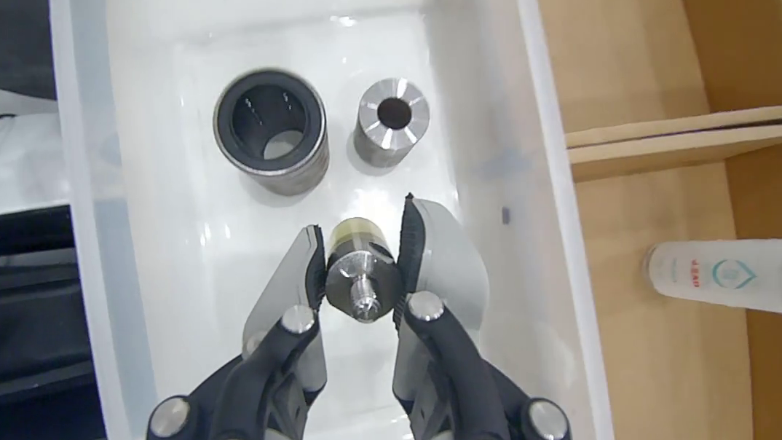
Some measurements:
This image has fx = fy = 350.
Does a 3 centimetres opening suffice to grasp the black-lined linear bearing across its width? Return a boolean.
False
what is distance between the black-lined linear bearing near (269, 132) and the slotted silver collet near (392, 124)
7.6 centimetres.
